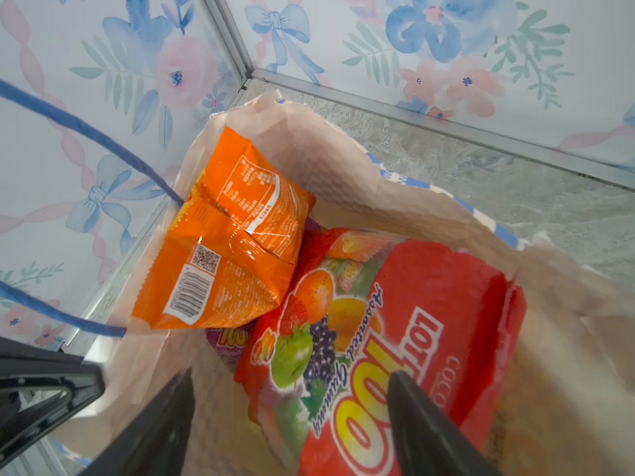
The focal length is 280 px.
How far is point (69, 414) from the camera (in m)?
0.14
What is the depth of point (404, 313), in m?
0.13
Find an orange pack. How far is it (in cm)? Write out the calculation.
Location: (232, 254)
Opposite edges: (170, 225), (288, 286)
Size in the image = √((288 - 170)² + (286 - 225)²) = 133 px
Real size ≈ 7.7 cm
Depth = focal length · real size / size in the image = 280 · 7.7 / 133 = 16.2 cm
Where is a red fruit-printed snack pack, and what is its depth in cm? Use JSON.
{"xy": [409, 305], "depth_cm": 12.9}
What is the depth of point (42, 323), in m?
0.50
